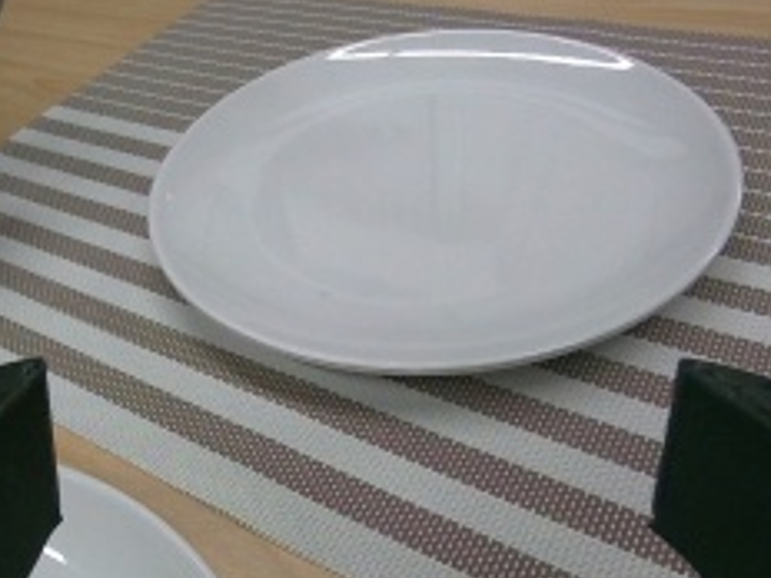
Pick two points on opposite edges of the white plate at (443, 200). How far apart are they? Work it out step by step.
True size ≈ 19.4 cm
Opposite edges: (151, 200), (739, 200)
Apparent size = 739 - 151 = 588 px
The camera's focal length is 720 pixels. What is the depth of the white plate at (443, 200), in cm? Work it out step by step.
Depth = focal length · true size / apparent size = 720 · 19.4 / 588 = 23.8 cm
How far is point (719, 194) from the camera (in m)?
0.223
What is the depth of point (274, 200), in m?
0.279
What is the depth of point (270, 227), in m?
0.268
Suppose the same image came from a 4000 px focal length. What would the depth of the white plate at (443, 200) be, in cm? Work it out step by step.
Depth = focal length · true size / apparent size = 4000 · 19.4 / 588 = 132.0 cm
